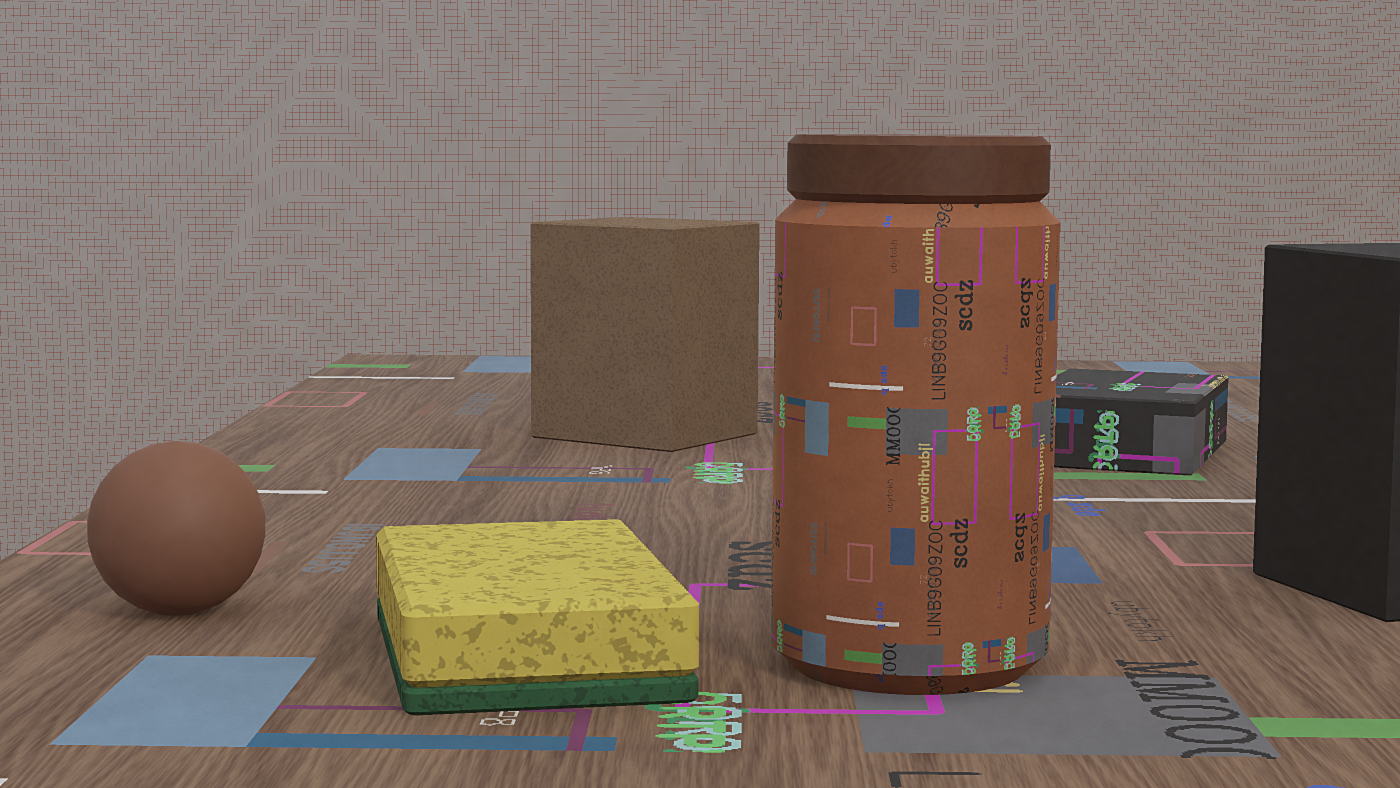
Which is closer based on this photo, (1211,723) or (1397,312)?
(1211,723)

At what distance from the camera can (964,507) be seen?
1.656ft

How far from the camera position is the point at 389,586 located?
535 mm

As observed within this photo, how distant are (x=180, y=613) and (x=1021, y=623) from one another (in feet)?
0.723

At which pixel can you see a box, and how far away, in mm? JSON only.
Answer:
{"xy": [644, 331], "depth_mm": 886}

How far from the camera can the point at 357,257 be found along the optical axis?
3.840 meters

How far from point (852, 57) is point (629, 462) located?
3.250 m

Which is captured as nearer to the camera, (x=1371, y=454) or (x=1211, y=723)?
(x=1211, y=723)

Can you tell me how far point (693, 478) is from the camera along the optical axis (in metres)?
0.822

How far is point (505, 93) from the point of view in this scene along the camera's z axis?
152.52 inches

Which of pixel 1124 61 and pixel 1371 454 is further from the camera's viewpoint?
pixel 1124 61

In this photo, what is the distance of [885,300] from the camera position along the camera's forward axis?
0.499 metres

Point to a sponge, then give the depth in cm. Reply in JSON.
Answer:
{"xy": [532, 618], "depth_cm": 49.6}

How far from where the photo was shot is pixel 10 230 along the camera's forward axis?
3683 millimetres

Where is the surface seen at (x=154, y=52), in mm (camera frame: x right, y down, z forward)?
(-901, -564, 3710)

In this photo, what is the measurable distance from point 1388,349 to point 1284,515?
69 millimetres

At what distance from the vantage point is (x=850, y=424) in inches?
19.92

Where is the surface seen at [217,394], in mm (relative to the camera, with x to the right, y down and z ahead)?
(-817, 1, 3804)

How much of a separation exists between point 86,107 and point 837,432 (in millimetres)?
3383
